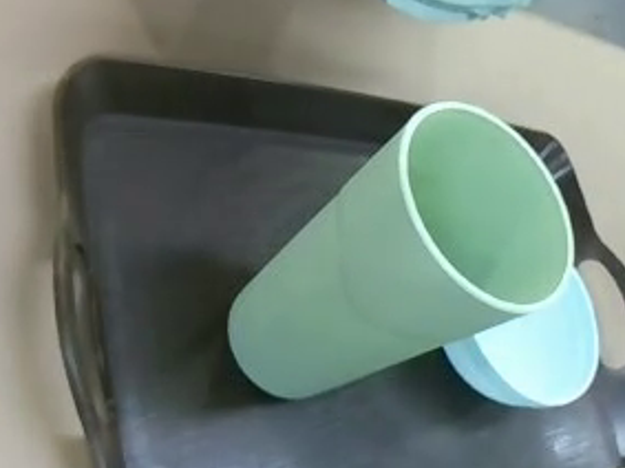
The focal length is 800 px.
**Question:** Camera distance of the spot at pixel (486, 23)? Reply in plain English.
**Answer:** The camera is separated from the spot at pixel (486, 23) by 0.641 m.

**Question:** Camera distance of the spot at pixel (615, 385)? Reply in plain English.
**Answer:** The camera is separated from the spot at pixel (615, 385) by 0.536 m.

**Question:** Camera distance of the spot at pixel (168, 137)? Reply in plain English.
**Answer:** The camera is separated from the spot at pixel (168, 137) by 0.422 m.

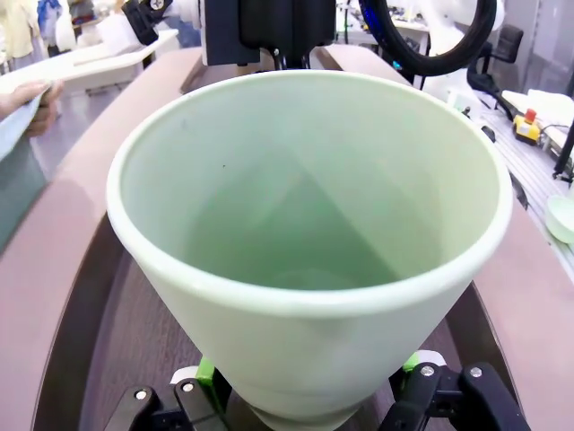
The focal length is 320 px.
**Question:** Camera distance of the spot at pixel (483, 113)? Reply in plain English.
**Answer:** The camera is separated from the spot at pixel (483, 113) by 0.929 m.

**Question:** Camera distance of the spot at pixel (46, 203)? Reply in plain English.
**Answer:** The camera is separated from the spot at pixel (46, 203) by 0.292 m.

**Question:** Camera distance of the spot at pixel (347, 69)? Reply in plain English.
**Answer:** The camera is separated from the spot at pixel (347, 69) by 0.639 m.

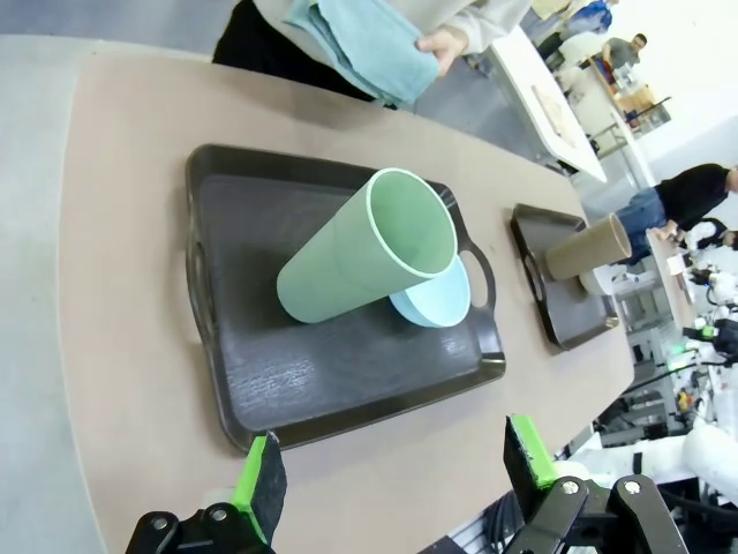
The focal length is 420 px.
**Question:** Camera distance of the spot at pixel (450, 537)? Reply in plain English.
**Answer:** The camera is separated from the spot at pixel (450, 537) by 0.633 m.

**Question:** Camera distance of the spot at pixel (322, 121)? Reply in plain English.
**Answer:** The camera is separated from the spot at pixel (322, 121) by 0.496 m.

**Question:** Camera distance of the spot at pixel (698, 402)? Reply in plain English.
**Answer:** The camera is separated from the spot at pixel (698, 402) by 2.048 m.

